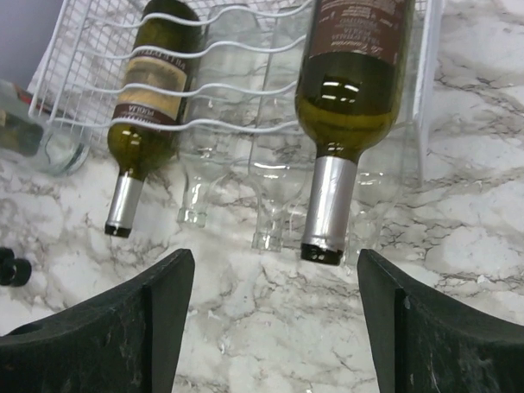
(1) What is the lateral distance, with direction, from the gripper tips to the bottle at [353, 62] in inches? Answer in JSON. Use signs: + is right.
Solution: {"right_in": 1.8}
